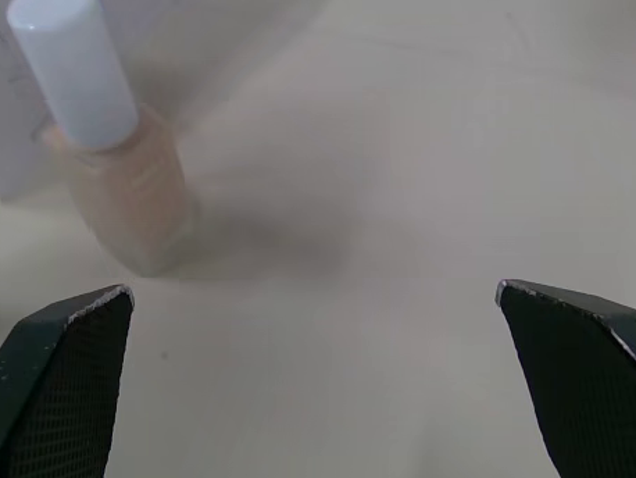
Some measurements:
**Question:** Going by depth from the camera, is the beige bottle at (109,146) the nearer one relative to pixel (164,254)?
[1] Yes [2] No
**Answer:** 1

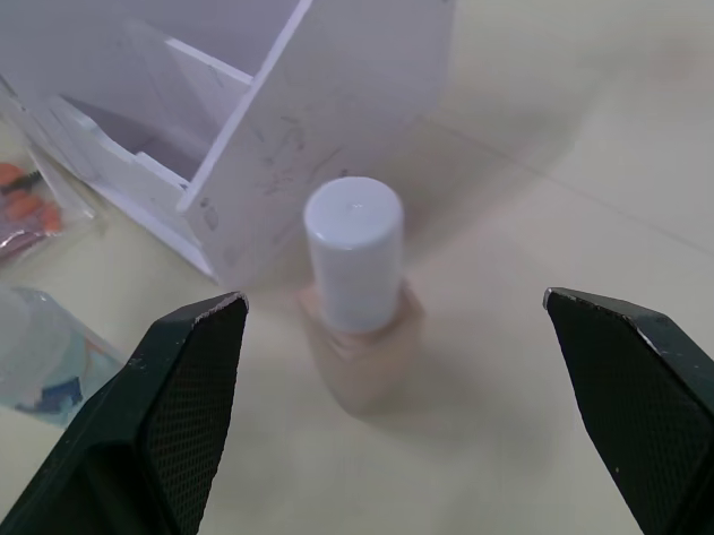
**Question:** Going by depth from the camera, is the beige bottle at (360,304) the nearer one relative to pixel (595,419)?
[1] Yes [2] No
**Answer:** 2

